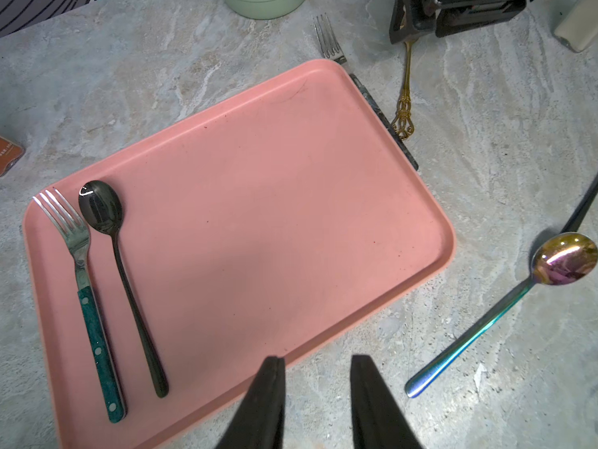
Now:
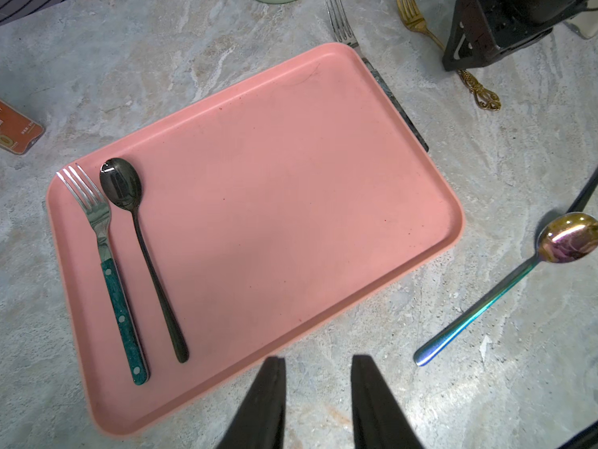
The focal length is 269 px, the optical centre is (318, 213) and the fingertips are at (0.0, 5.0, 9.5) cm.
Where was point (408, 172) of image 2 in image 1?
[398, 191]
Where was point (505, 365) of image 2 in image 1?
[501, 395]
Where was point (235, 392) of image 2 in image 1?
[217, 428]
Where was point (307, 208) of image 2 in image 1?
[294, 230]
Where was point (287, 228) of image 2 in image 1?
[272, 251]
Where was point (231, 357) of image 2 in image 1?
[213, 390]
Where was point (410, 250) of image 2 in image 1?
[400, 273]
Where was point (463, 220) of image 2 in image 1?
[455, 240]
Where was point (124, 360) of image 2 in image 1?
[100, 396]
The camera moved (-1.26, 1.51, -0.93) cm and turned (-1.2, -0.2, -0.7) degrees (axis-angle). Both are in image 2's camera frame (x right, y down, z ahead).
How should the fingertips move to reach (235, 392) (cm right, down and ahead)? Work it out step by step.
Match in image 1: (217, 428)
Lens distortion: small
Corrected for the turn = (217, 428) rotated by (1.2, 0.2, 0.7) degrees = (217, 417)
Disparity in y = 417 - 392 = 25 px
Pixels from centre = 417 - 213 = 204 px
Depth = (focal length * move down - pixels from centre * move ahead) / disparity = (269 * 1.51 - 204 * (-0.93)) / 25 = (406.19 - (-189.72)) / 25 = 595.91 / 25 = 23.8 cm
Right of the camera: about -7.4 cm
Down from the camera: about 14.8 cm
From the fingertips = (right, down, depth) - fingertips = (-7.4, 14.8, 23.8) - (0.0, 5.0, 9.5) = (-7.4, 9.8, 14.3) cm
Between the fingers? no
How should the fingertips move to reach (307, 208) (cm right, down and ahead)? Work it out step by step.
Match in image 1: (294, 230)
Lens distortion: small, but non-square pixels can throw off triangulation
Estimated depth: about 28.5 cm
Right of the camera = (x - centre x) * depth / focal length = (307 - 318) * 28.5 / 269 = -1.2 cm
Down from the camera = (y - centre y) * depth / focal length = (208 - 213) * 28.5 / 269 = -0.5 cm
From the fingertips = (right, down, depth) - fingertips = (-1.2, -0.5, 28.5) - (0.0, 5.0, 9.5) = (-1.2, -5.5, 19.0) cm
Between the fingers? no
